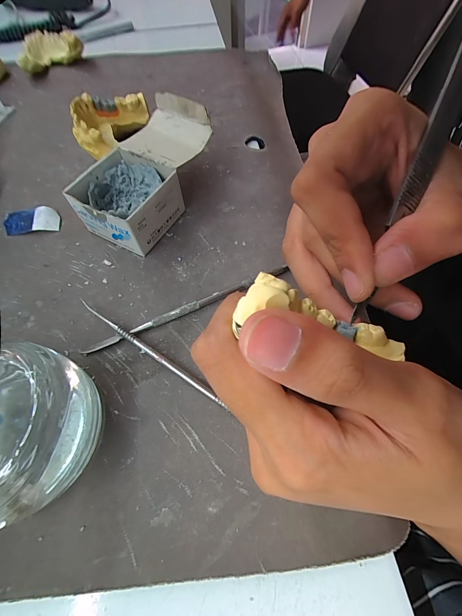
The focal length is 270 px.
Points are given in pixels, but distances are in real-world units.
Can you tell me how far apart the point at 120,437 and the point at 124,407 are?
0.015 m

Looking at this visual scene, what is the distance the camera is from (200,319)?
0.171 meters

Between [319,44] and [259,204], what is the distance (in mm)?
2641

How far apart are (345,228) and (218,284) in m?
0.104

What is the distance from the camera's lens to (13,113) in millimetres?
278

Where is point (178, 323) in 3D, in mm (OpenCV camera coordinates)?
(-33, 9, 170)

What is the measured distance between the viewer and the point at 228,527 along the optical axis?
121 millimetres

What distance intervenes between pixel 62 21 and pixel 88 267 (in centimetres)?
42.2

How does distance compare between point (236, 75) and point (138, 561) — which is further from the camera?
point (236, 75)

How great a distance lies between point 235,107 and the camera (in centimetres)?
27.8

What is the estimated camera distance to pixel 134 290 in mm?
181

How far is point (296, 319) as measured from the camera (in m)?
0.068

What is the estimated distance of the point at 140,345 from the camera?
0.156 metres

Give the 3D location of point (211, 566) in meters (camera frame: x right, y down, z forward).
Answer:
(-0.008, 0.108, 0.113)

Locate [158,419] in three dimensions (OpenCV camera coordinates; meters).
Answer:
(-0.039, 0.059, 0.144)

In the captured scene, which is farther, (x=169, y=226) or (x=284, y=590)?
(x=169, y=226)

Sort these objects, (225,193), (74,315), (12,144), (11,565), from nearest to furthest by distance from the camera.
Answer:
(11,565) → (74,315) → (225,193) → (12,144)

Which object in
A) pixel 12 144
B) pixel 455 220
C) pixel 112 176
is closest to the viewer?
pixel 455 220

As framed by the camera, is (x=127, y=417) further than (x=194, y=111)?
No

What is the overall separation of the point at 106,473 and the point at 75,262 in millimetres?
138

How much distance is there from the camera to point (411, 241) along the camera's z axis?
0.089 m

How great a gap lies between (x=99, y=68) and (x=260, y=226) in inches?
11.93

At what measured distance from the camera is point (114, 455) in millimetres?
137
